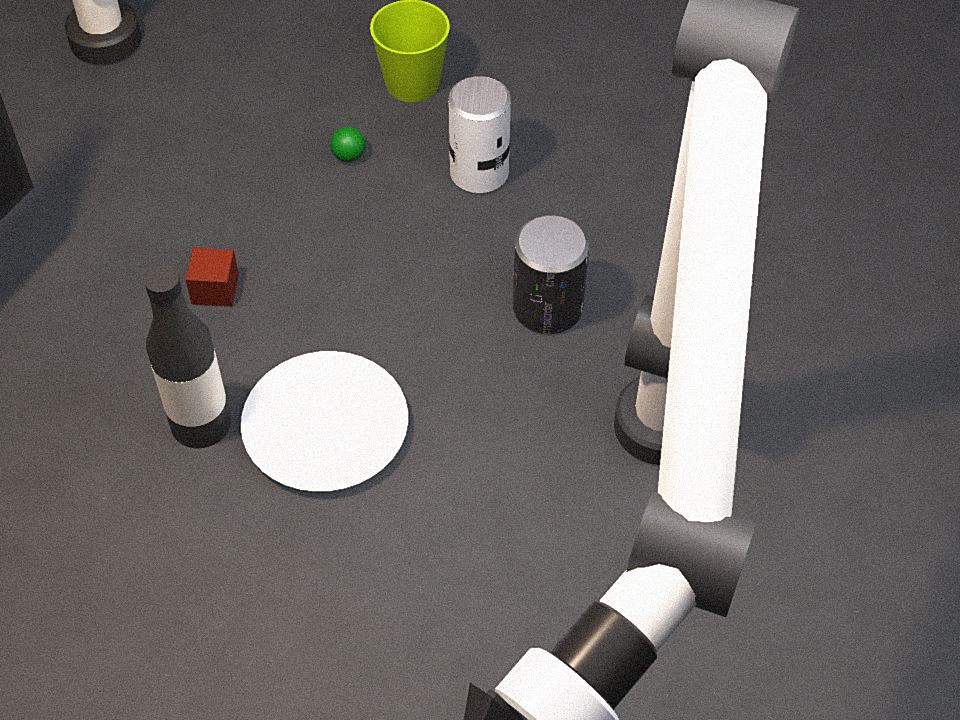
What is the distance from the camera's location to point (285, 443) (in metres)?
1.475

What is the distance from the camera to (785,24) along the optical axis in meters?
1.061

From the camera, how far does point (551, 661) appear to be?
1.001 metres

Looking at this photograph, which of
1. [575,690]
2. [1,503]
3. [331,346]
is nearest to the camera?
[575,690]

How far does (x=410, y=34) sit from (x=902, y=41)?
0.596 meters

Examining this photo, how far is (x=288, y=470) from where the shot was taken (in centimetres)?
144.7

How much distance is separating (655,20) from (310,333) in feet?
2.022

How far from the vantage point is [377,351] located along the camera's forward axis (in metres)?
1.544

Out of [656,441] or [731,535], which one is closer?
[731,535]

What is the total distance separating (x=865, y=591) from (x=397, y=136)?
0.732 metres

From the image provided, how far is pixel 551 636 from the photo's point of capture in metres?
1.361

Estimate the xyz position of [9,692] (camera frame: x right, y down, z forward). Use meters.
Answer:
(-0.417, 0.295, 1.328)

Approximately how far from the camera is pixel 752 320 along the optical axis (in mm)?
1569

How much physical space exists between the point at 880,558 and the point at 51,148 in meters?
1.010

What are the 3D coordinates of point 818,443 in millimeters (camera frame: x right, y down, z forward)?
(335, 83, 1482)

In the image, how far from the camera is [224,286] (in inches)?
60.95

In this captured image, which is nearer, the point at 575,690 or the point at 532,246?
the point at 575,690
